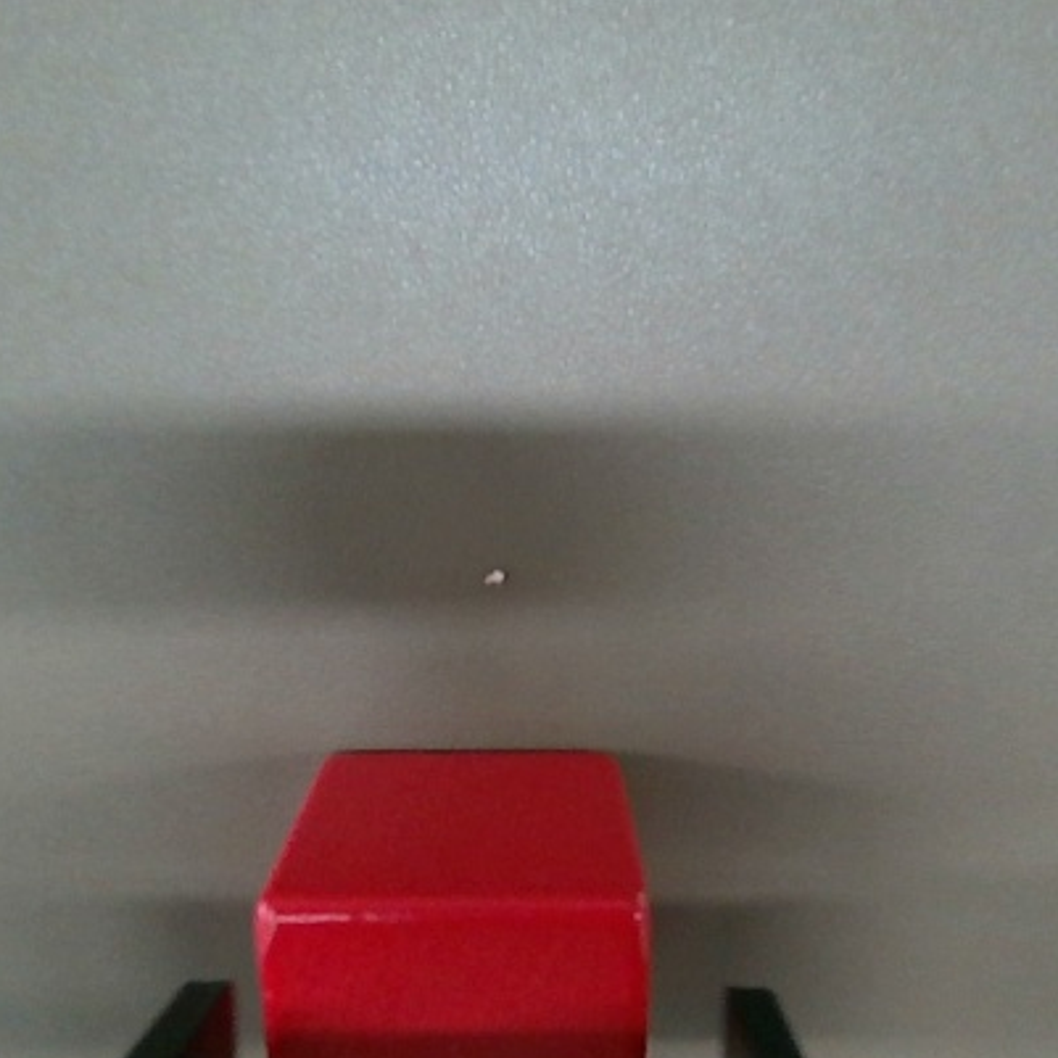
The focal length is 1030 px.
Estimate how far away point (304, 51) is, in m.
0.139
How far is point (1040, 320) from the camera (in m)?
0.154
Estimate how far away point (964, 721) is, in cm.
17.2
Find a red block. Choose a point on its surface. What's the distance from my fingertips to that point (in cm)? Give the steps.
Where the fingertips would meet: pixel (479, 1026), depth: about 16.4 cm
Red block: pixel (449, 924), depth: about 12.7 cm
Forward = object depth - fingertip depth = 12.7 - 16.4 = -3.7 cm
Right of the fingertips: about -0.1 cm
Down from the fingertips: about -2.7 cm
Straight-line distance = sqrt(forward^2 + right^2 + down^2) = sqrt((-3.7)^2 + (-0.1)^2 + (-2.7)^2) = 4.6 cm
